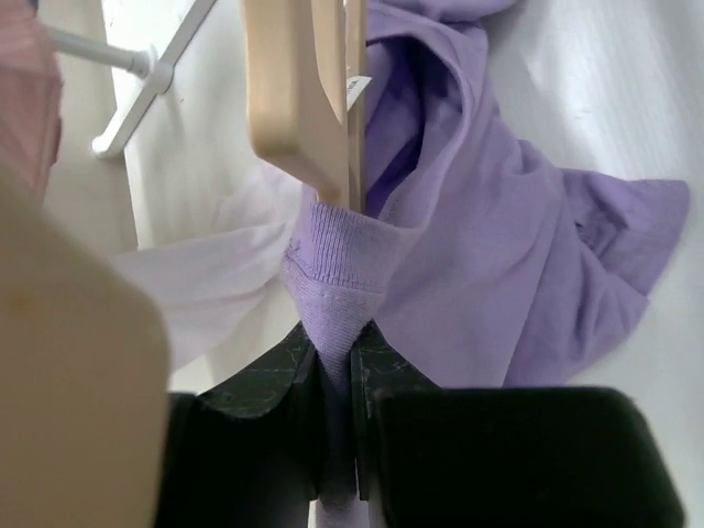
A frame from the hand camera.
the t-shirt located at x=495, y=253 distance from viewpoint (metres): 0.242
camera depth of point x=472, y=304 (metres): 0.238
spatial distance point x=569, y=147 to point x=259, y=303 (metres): 0.314
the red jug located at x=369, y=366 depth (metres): no red jug visible
